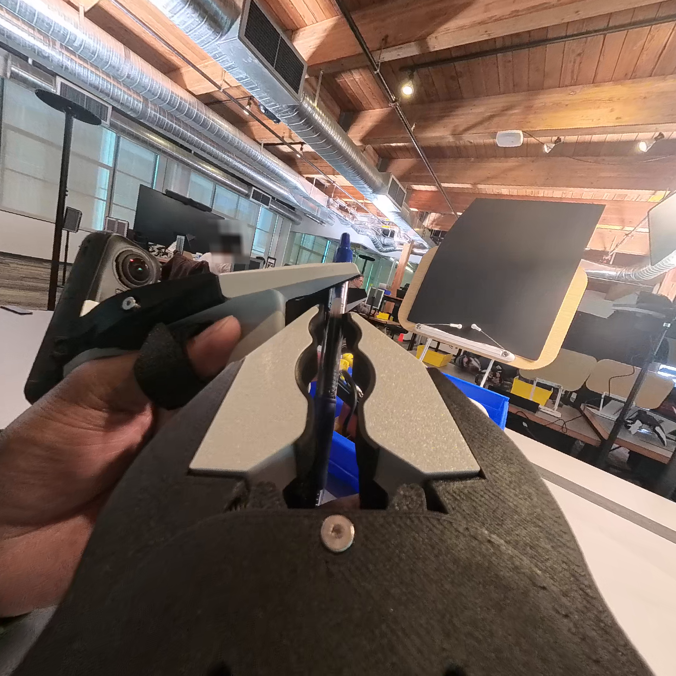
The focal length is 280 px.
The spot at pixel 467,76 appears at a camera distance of 2.90 m.
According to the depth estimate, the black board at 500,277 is 0.63 m from the camera.
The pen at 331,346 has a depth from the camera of 0.14 m.
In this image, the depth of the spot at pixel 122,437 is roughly 0.12 m.
